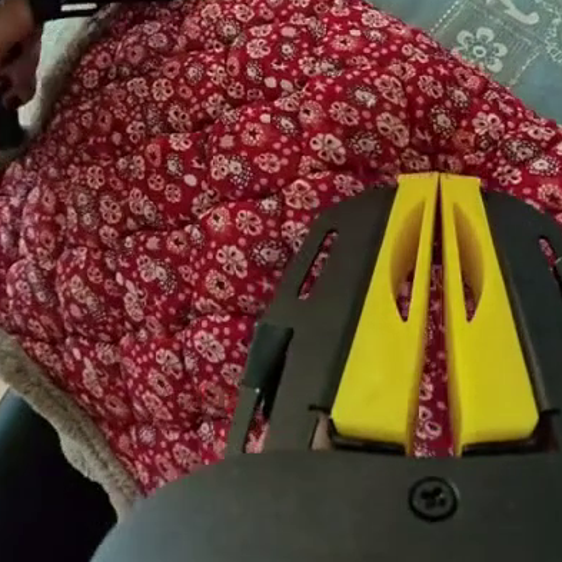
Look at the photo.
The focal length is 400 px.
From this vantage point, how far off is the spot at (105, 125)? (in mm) 275 mm.
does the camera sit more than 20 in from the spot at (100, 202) No.
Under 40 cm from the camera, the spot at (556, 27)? Yes.
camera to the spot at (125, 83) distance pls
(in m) 0.270 m.
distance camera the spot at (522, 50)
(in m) 0.222 m.
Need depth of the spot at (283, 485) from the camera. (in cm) 5.7 cm.
